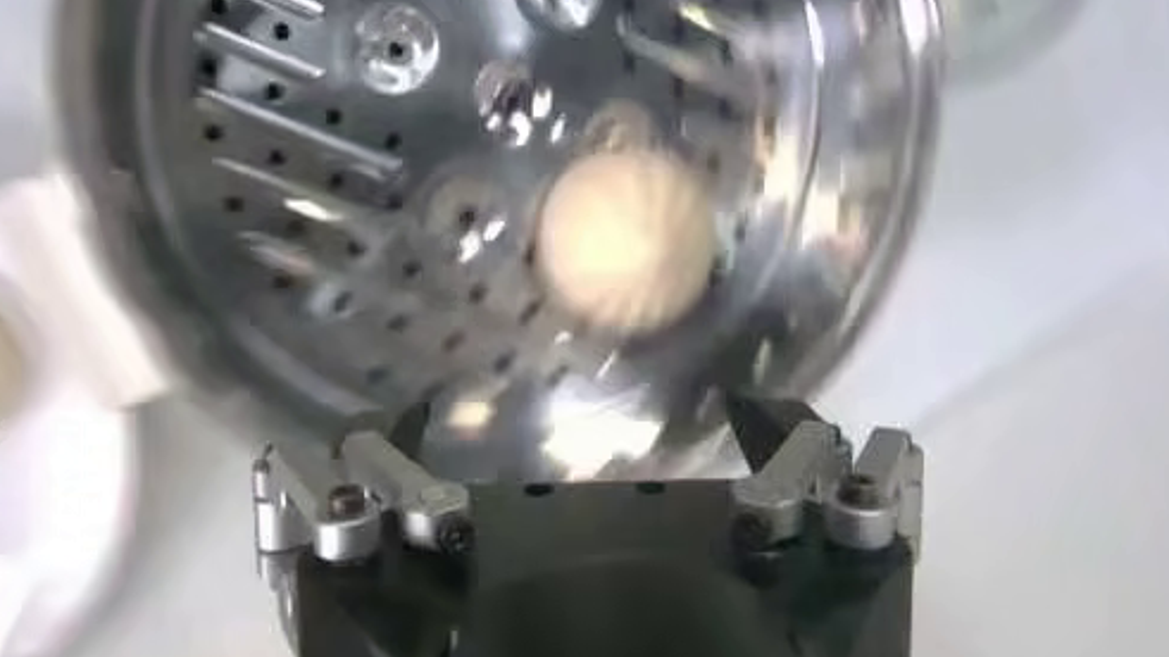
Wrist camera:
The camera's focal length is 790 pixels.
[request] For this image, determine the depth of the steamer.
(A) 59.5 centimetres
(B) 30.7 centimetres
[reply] B
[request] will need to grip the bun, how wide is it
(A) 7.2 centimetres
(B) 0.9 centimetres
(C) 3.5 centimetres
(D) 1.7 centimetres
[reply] A
